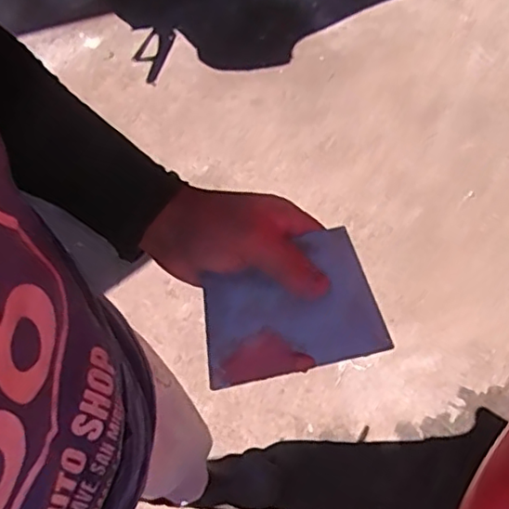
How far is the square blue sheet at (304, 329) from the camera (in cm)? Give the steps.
Edges: (205, 333), (372, 292)
True size ≈ 11.4 cm
Size in the image = √((372 − 205)² + (333 − 292)²) = 172 px
Focal length ≈ 610 px
Distance = focal length × true size ÷ size in the image = 610 × 11.4 ÷ 172 = 40.4 cm
